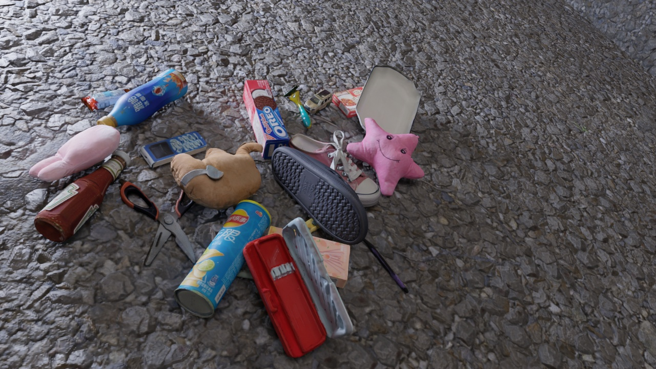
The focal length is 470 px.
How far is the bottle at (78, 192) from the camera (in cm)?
80.5
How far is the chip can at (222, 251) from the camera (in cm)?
79.7
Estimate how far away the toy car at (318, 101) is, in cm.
118.9
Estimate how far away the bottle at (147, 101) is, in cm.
97.5
